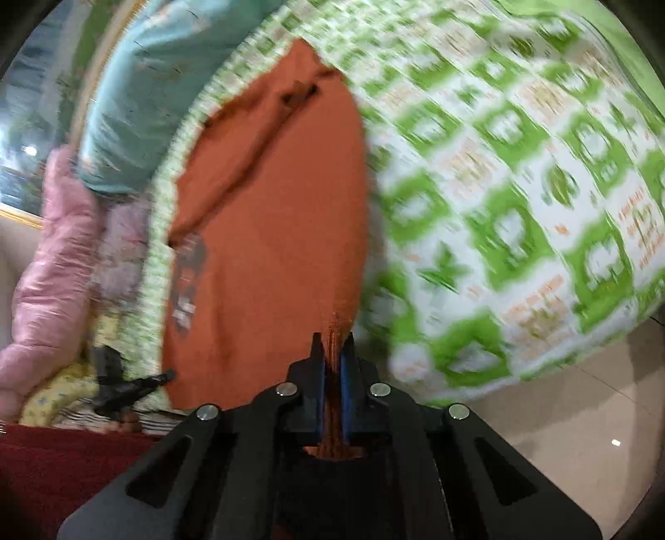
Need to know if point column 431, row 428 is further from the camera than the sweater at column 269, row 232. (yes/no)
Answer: No
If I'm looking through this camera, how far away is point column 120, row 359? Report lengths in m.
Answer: 0.38
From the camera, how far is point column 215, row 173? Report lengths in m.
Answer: 0.39
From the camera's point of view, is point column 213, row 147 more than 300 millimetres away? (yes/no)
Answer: Yes
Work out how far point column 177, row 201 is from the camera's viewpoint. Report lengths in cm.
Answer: 50
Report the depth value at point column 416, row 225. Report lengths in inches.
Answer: 5
